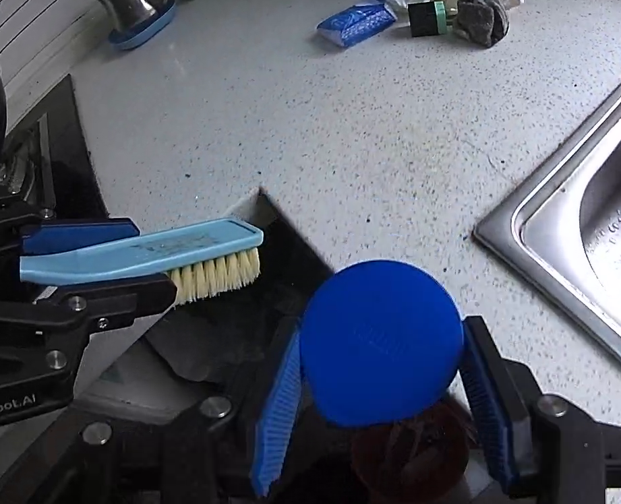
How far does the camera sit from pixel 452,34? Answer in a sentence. That's 14.3 in.
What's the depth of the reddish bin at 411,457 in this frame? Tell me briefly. Around 30.3 in.
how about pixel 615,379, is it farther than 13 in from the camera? No.
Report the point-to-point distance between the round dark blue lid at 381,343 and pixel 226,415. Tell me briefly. Straight line: 1.8 in.
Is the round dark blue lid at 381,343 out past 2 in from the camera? Yes.
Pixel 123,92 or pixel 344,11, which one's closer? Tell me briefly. Pixel 344,11, by the look of it.
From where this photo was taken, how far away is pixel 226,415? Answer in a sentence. Its depth is about 3.1 in.
